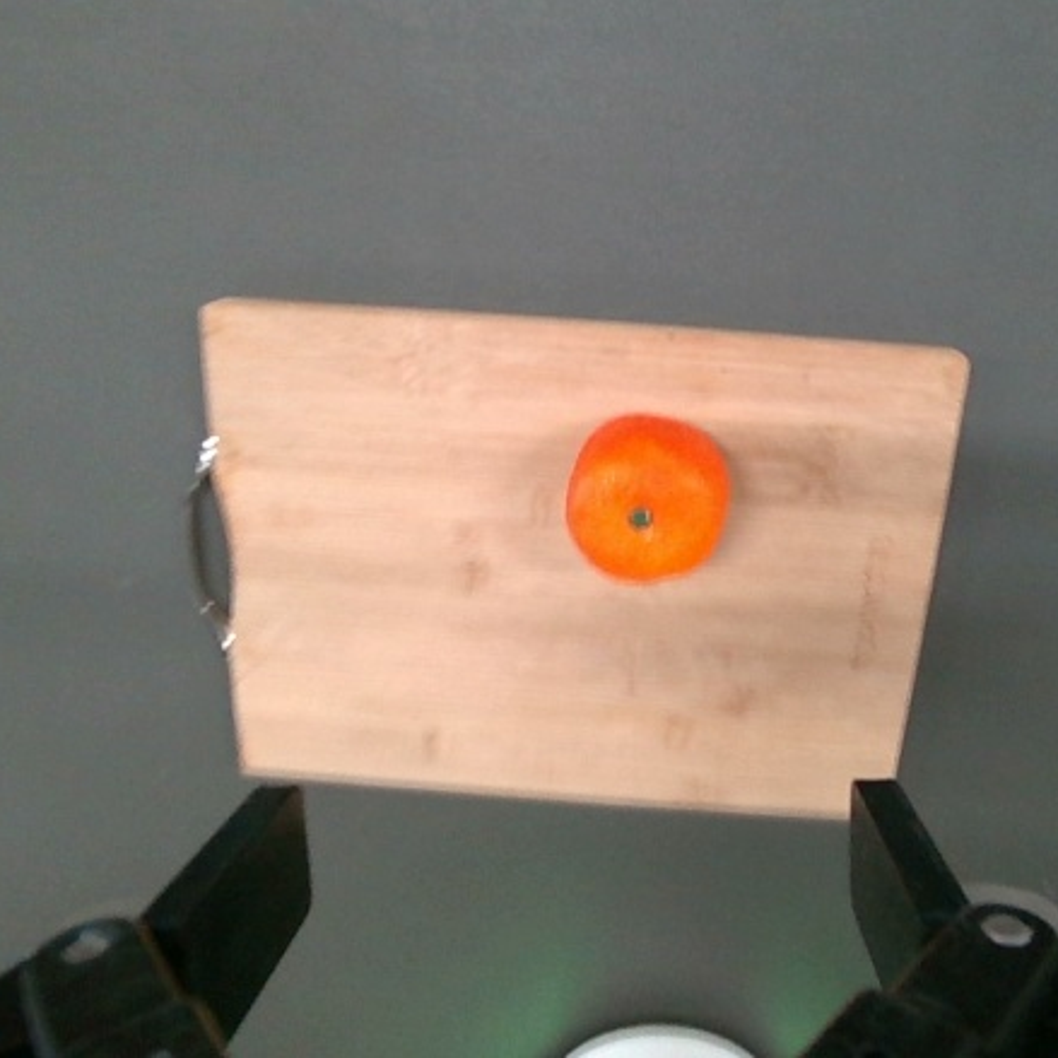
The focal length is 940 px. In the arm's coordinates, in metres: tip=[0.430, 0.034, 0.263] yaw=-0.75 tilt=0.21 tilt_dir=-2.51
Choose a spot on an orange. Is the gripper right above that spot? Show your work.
Orange: at (647, 502)
Going straight down, the gripper lands at: (634, 494)
Gap right in the picture ≈ 0.004 m
Gap up in the picture ≈ -0.003 m
Picture right, in the arm's axes = (cos(yaw), sin(yaw)) = (cos(-0.75), sin(-0.75)) = (0.732, -0.682)
Picture up, in the arm's axes = (-sin(yaw), cos(yaw)) = (0.682, 0.732)
Move = gap right * picture right + gap up * picture up = 0.004 * (0.732, -0.682) + (-0.003) * (0.682, 0.732) = (0.001, -0.005) m
Goal = tip + move = (0.430, 0.034) + (0.001, -0.005) = (0.431, 0.029) m
Distance to move = sqrt(0.001^2 + (-0.005)^2) = 0.005 m
Lined up (within 0.02 m)? 0.005 < 0.02, so yes
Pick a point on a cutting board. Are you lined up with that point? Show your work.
Cutting board: at (432, 642)
Going straight down, the gripper lands at: (634, 494)
Gap right in the picture ≈ -0.102 m
Gap up in the picture ≈ -0.091 m
Picture right, in the arm's axes = (cos(yaw), sin(yaw)) = (cos(-0.75), sin(-0.75)) = (0.732, -0.682)
Picture up, in the arm's axes = (-sin(yaw), cos(yaw)) = (0.682, 0.732)
Move = gap right * picture right + gap up * picture up = -0.102 * (0.732, -0.682) + (-0.091) * (0.682, 0.732) = (-0.137, 0.003) m
Goal = tip + move = (0.430, 0.034) + (-0.137, 0.003) = (0.293, 0.037) m
Distance to move = sqrt((-0.137)^2 + 0.003^2) = 0.137 m
Lined up (within 0.02 m)? 0.137 >= 0.02, so no
